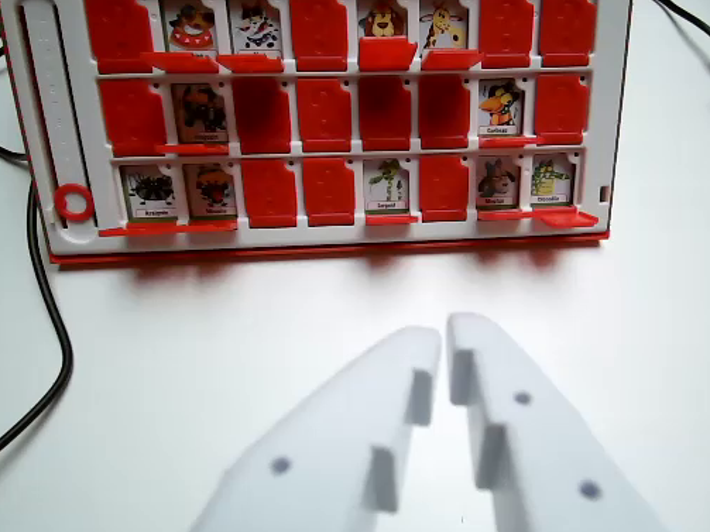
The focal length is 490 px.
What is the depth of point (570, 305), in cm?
26.9
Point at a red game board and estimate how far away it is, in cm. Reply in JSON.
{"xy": [332, 102], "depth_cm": 25.0}
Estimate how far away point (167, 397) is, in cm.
23.2
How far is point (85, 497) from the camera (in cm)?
20.8
